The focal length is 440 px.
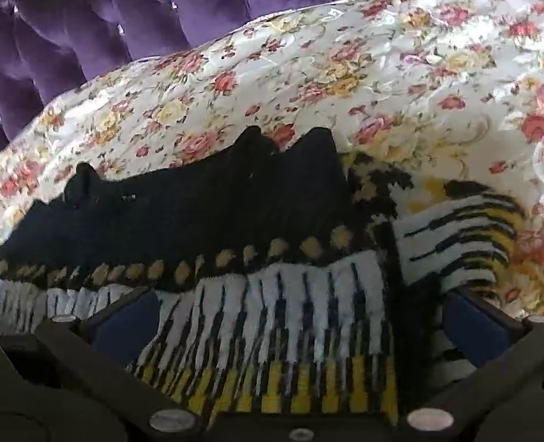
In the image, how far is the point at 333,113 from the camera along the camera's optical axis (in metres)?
0.266

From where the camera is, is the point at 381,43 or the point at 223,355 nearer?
the point at 223,355

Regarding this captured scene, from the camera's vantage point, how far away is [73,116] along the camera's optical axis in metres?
0.458

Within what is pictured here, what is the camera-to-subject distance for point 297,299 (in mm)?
169

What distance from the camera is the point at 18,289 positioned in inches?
10.44

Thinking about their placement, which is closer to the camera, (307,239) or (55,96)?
(307,239)

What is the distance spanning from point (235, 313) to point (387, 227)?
2.88 inches

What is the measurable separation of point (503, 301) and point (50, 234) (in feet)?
0.955

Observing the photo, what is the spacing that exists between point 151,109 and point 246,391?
30.5cm

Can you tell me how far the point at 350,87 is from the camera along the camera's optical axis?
0.276 m

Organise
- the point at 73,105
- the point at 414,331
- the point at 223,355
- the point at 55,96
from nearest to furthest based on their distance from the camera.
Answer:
the point at 414,331 < the point at 223,355 < the point at 73,105 < the point at 55,96

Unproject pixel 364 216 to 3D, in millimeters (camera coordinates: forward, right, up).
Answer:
(187, 40, 2)

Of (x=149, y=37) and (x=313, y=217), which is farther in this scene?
(x=149, y=37)

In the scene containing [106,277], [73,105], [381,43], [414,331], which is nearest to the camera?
[414,331]

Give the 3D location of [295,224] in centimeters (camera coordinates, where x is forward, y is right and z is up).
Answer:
(19.5, 1.0, -0.2)

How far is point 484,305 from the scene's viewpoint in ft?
0.335

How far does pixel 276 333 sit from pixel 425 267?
0.204 feet

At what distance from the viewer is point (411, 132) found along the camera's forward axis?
0.226 m

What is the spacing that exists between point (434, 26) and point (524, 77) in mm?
94

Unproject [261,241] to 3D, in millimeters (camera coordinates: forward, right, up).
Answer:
(198, -5, -9)

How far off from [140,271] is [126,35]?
1.329 ft

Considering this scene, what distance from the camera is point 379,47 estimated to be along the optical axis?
0.292 meters

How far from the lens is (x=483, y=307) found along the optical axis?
100 millimetres
